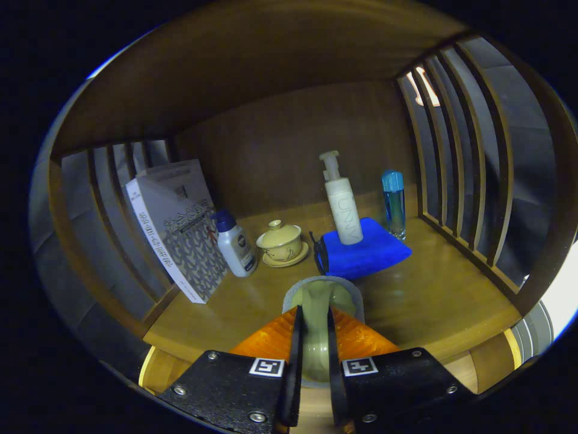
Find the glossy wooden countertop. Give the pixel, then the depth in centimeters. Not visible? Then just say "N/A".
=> x=434, y=301, 16.4 cm
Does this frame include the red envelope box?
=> no
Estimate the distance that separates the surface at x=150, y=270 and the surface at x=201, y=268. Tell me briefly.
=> Just about 11.4 cm.
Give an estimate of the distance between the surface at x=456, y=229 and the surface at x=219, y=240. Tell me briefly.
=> Best guess: 38.9 cm.
